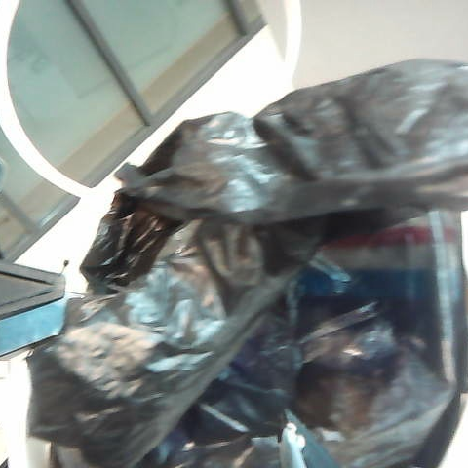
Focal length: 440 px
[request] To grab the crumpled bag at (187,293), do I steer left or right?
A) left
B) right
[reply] B
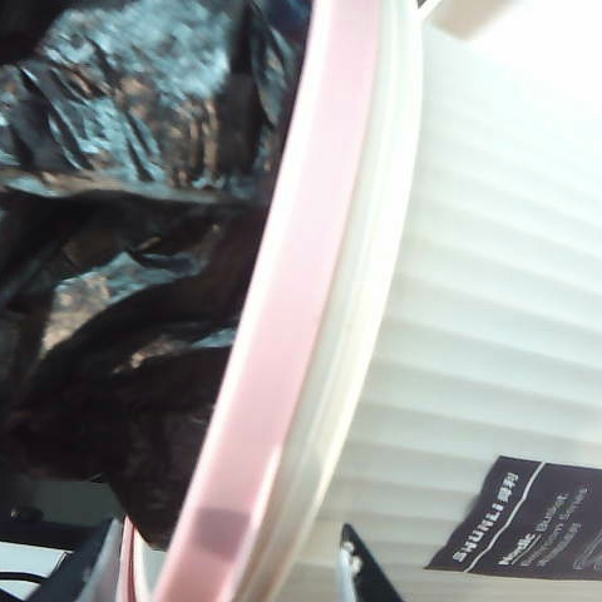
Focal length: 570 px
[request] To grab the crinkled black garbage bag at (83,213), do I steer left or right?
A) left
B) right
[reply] A
